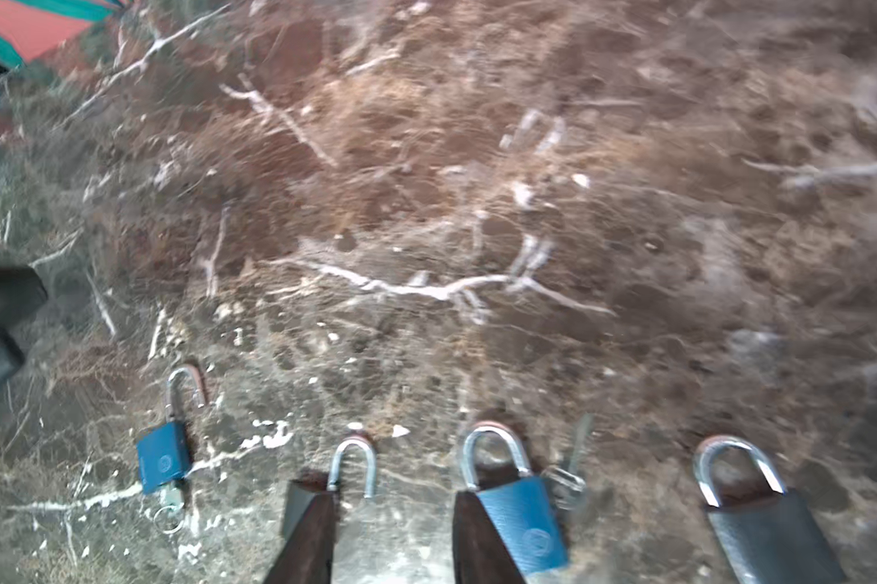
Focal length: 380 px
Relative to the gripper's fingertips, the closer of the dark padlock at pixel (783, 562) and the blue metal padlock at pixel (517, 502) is the blue metal padlock.
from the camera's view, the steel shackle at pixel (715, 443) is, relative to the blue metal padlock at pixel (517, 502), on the right.
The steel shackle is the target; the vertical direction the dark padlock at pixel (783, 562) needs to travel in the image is up.
